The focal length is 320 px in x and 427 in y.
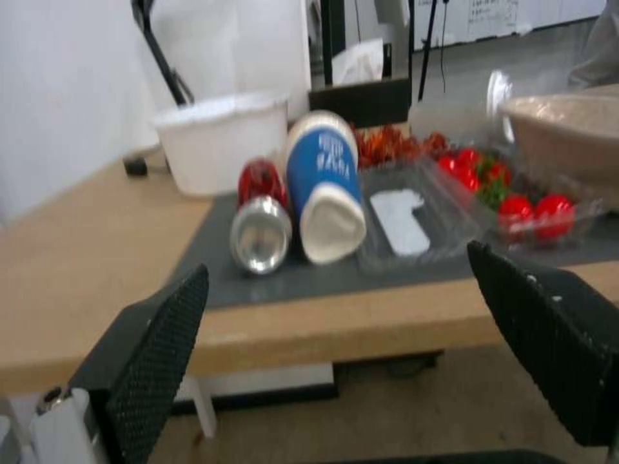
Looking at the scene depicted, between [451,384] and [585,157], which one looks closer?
[585,157]

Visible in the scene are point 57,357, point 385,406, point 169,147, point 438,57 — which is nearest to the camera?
point 57,357

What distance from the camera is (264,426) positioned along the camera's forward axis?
106.5cm

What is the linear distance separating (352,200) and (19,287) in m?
0.372

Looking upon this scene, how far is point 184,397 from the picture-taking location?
1.116 metres

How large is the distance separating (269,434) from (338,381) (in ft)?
0.945

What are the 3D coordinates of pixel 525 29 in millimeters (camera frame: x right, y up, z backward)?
(1682, 1199, -2372)

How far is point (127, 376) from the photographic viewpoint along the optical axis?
7.3cm

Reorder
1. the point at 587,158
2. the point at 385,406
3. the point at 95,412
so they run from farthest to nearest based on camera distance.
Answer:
the point at 385,406 > the point at 587,158 > the point at 95,412

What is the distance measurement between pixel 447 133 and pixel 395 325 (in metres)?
0.354

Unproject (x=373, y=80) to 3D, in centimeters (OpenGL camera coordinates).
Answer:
(14.8, 26.4, -70.1)

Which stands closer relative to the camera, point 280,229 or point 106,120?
point 280,229

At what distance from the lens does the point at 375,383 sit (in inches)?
45.03

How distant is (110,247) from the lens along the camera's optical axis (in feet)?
1.313

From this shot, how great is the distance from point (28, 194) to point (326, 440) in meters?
1.028

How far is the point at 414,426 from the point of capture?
100.2 cm

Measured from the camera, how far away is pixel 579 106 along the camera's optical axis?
1.242 ft

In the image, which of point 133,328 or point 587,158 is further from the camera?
point 587,158

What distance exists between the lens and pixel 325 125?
33.2 cm

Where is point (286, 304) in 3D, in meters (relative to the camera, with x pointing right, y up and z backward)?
(-0.017, -0.041, -0.258)

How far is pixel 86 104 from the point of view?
0.798m

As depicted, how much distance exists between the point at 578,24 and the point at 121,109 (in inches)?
132.87

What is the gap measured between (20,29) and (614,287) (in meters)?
1.111
